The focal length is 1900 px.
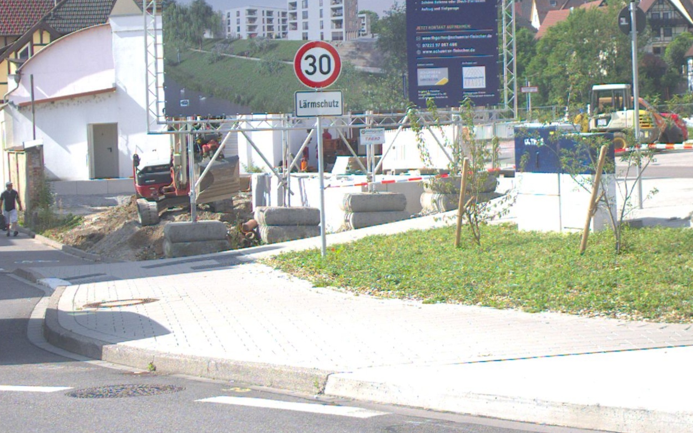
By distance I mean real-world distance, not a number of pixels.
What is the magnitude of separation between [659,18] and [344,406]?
15030 millimetres

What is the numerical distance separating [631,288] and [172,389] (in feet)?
14.0

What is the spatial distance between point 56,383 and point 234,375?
126 centimetres

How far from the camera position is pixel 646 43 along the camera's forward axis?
25.2 meters

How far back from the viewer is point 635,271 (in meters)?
16.7

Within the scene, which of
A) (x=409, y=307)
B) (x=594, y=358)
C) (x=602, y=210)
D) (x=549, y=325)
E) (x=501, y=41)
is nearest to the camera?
(x=594, y=358)

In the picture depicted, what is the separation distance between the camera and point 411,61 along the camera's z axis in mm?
33583

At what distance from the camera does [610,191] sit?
22.1m

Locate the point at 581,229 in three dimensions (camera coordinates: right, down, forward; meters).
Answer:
(2.79, 0.15, 22.73)

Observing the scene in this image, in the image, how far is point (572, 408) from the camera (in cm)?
1048

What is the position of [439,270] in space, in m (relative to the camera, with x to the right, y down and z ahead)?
(0.90, 0.52, 18.43)

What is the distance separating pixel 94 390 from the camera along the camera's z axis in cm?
1298

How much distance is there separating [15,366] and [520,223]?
11.3 m

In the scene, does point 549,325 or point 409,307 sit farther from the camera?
point 409,307

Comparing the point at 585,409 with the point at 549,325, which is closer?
the point at 585,409

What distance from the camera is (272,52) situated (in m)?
33.1

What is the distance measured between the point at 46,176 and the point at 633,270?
45.8 metres

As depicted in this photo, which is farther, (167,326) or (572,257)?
(572,257)

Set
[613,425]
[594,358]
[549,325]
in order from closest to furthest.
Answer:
[613,425], [594,358], [549,325]

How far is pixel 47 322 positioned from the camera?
61.8ft

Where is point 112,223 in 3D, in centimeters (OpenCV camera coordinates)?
(-596, 20, 4841)

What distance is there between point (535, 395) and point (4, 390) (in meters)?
4.19

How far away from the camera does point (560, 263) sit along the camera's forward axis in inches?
727
